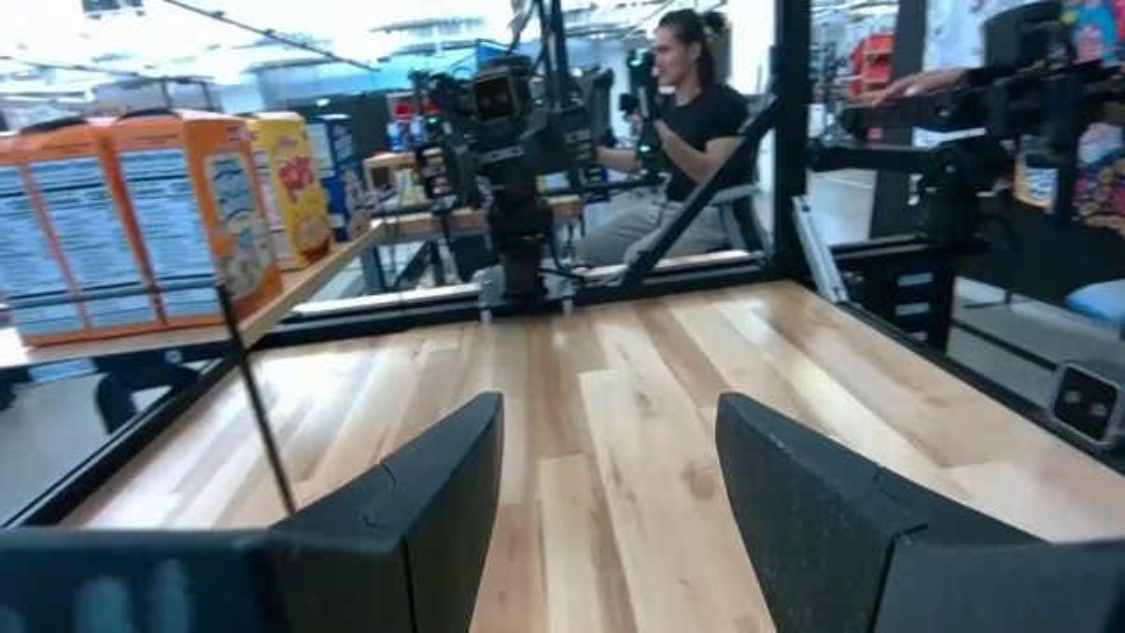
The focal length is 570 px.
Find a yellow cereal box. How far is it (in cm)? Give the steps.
Position in the image: (294, 199)
Endpoints: (274, 113), (309, 262)
Apparent size = √((309 - 274)² + (262 - 113)²) = 153 px
Real size ≈ 12.3 cm
Depth = focal length · real size / apparent size = 570 · 12.3 / 153 = 45.8 cm
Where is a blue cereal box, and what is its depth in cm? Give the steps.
Position in the image: (329, 129)
Endpoints: (325, 114), (357, 236)
Apparent size = √((357 - 325)² + (236 - 114)²) = 126 px
Real size ≈ 12.4 cm
Depth = focal length · real size / apparent size = 570 · 12.4 / 126 = 56.1 cm
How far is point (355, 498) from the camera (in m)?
0.065
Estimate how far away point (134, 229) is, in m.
0.325
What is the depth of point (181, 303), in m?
0.339
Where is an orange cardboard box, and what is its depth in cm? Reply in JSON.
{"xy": [32, 273], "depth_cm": 32.7}
